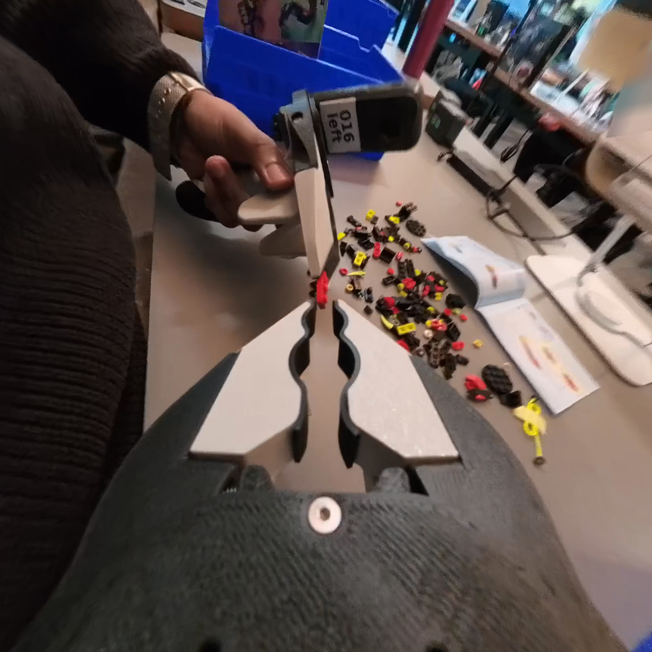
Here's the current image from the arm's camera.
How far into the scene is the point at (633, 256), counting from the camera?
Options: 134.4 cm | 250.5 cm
250.5 cm
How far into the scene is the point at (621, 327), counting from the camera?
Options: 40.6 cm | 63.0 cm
40.6 cm
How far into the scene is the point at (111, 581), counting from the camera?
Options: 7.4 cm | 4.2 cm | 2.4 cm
4.2 cm
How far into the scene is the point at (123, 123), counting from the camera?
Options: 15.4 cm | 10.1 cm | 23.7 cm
23.7 cm
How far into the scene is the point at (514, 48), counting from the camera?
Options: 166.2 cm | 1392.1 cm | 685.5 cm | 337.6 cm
166.2 cm
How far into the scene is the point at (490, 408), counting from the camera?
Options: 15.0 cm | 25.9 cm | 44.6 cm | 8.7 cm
25.9 cm
